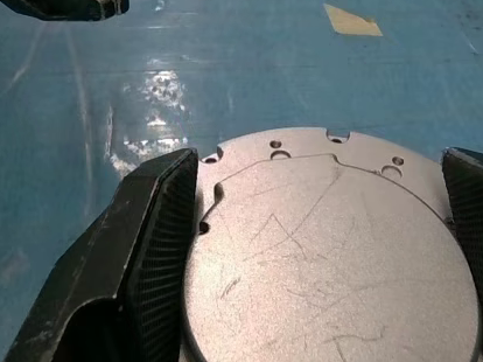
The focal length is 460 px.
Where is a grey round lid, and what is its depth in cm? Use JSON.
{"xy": [328, 280], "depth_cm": 8.3}
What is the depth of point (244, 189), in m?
0.098
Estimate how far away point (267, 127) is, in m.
0.177
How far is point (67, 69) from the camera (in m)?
0.192
